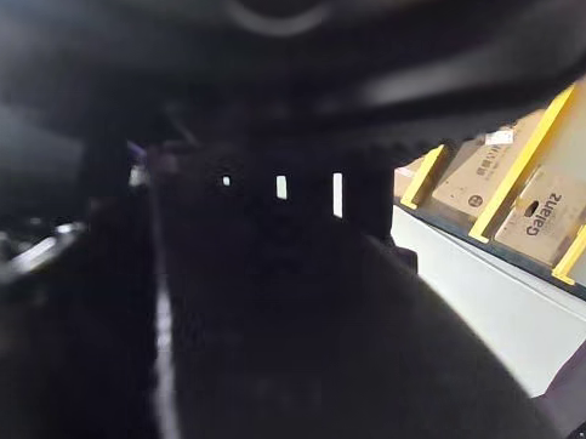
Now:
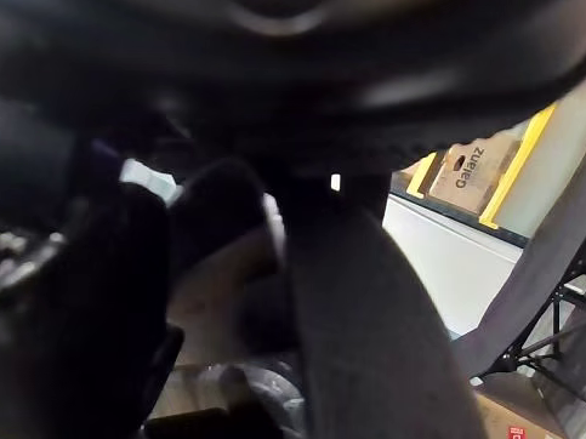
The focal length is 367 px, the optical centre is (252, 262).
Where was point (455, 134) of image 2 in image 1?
on the gripper
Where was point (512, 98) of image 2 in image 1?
on the gripper
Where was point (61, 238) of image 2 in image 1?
moved
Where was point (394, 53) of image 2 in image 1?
on the gripper
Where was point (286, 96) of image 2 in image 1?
on the gripper
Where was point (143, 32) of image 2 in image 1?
on the gripper
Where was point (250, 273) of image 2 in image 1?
moved
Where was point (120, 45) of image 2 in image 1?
on the gripper
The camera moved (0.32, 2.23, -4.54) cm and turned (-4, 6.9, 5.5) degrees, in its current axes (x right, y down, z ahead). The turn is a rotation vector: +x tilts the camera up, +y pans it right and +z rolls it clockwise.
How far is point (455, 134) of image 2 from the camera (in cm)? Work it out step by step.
In image 1: it moves with the camera, so can't triangulate
Estimated depth ≈ 6.1 cm
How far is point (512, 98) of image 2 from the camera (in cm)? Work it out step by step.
In image 1: it moves with the camera, so can't triangulate
Estimated depth ≈ 5.5 cm
